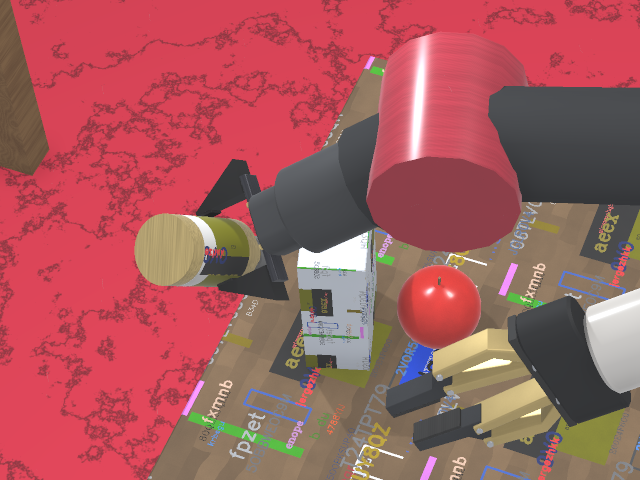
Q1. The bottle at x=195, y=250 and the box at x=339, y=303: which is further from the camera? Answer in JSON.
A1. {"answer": "box"}

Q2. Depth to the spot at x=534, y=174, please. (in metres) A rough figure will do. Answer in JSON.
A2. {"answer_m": 1.2}

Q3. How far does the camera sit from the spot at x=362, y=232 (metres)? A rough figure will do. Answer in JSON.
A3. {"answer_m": 1.3}

